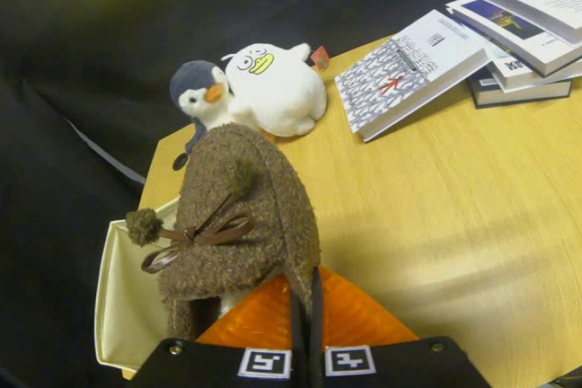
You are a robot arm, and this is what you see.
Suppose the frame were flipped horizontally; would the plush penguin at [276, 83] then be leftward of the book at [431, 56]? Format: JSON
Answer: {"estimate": "no"}
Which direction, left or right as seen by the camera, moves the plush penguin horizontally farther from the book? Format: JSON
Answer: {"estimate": "left"}
